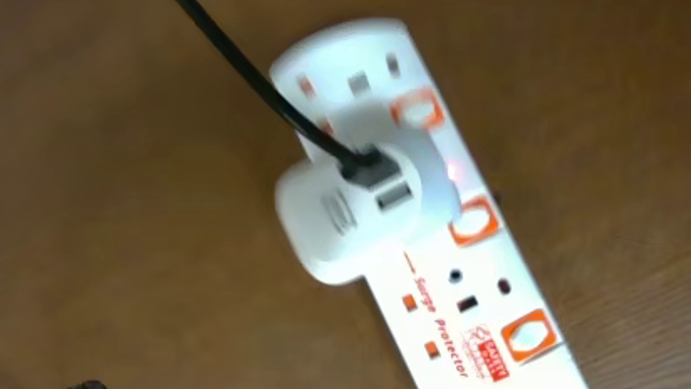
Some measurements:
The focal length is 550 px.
closer to viewer the point at (195, 342) vs the point at (384, 203) = point at (384, 203)
depth to the point at (170, 121) (centimetres) = 29.3
the point at (685, 146) depth value (centimetres) = 23.9
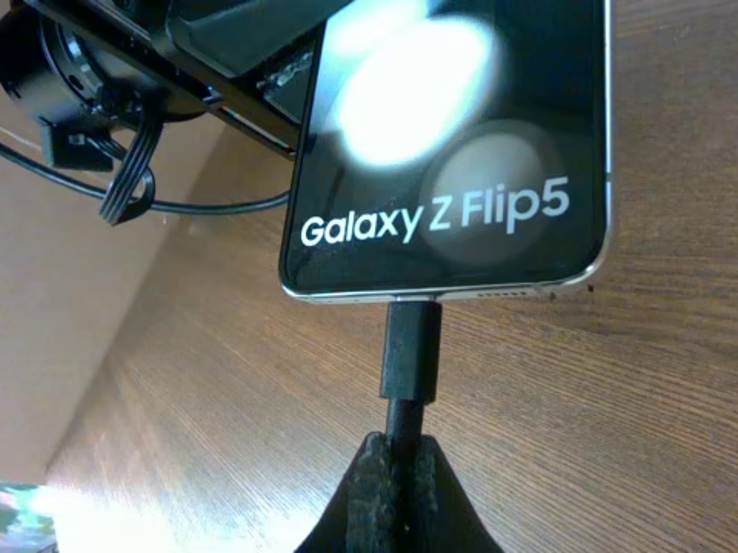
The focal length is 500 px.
closer to viewer the point at (179, 82) vs the point at (531, 278) = point at (531, 278)
depth to the point at (605, 218) (centimetres) = 7.5
the point at (335, 295) depth value (centimetres) = 10.4
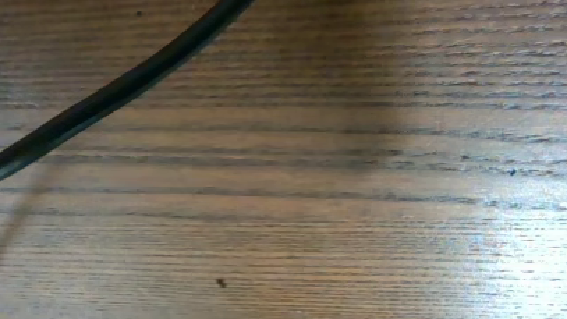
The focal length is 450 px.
depth to the point at (18, 247) (centimetres) = 15.6
the point at (106, 78) depth value (centimetres) = 12.3
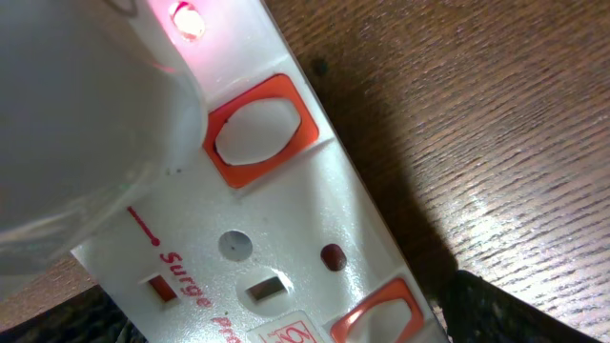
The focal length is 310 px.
depth to the point at (603, 105) (centimetres) = 8.0
the point at (321, 59) depth value (centimetres) = 8.0
